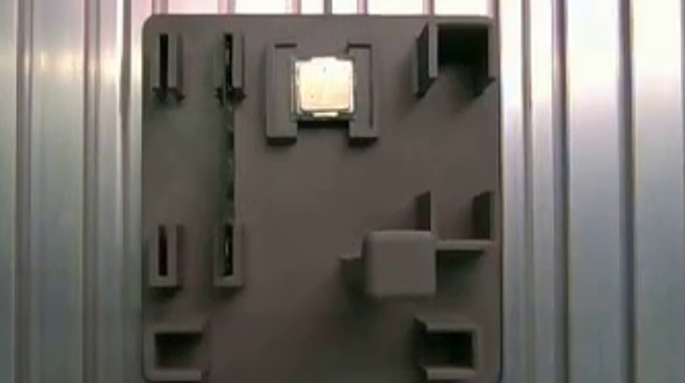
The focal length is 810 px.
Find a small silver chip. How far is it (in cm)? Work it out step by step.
Pixel: (323, 78)
Opposite edges: (324, 58), (324, 117)
Apparent size = 117 - 58 = 59 px
Real size ≈ 3.4 cm
Distance = focal length · real size / apparent size = 810 · 3.4 / 59 = 46.7 cm
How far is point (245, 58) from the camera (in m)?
0.465
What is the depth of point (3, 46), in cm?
47.4
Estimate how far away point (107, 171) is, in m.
0.473
